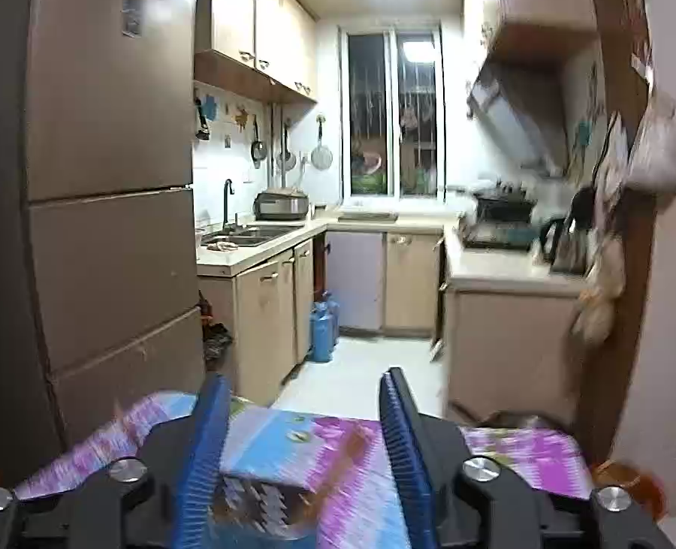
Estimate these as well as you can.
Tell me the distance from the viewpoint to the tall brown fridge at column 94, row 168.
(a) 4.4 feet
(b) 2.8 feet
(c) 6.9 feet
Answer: b
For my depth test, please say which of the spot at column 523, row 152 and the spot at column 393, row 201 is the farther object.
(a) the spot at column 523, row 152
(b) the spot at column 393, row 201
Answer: b
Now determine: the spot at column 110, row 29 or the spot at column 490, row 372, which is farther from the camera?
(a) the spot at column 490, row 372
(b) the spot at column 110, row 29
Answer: a
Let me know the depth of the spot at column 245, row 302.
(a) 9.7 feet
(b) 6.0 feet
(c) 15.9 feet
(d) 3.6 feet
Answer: b
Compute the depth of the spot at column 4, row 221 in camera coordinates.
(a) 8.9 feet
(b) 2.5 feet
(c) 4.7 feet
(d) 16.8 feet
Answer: b
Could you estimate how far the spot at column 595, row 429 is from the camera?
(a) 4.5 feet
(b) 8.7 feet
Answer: a
